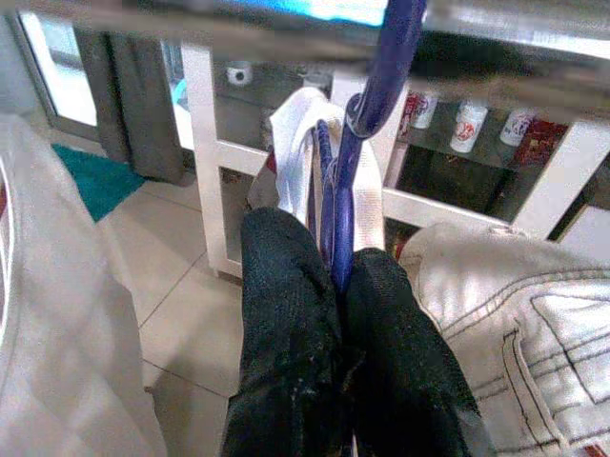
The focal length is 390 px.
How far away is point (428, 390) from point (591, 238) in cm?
77.1

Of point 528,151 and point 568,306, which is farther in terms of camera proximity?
point 528,151

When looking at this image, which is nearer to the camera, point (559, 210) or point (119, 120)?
point (559, 210)

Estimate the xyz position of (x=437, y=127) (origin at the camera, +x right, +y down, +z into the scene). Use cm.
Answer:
(25.6, -19.0, 74.8)

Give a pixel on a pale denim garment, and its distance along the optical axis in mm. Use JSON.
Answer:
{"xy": [515, 314], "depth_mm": 198}

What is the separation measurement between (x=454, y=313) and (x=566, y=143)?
1.743 ft

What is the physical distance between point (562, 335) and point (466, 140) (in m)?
0.618

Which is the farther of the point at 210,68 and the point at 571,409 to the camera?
the point at 210,68

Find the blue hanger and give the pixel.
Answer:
(377, 85)

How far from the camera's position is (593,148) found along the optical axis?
0.594 m

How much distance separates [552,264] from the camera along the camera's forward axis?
0.636 feet

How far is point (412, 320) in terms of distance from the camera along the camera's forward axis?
6.7cm

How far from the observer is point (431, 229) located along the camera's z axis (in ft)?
0.939

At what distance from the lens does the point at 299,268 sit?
0.071m

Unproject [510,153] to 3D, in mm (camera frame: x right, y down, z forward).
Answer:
(384, -133, 720)

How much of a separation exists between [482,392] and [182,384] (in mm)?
904

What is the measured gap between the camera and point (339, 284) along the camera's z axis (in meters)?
0.083

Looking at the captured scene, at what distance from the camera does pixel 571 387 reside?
164mm

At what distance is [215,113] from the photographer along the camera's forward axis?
80.7cm
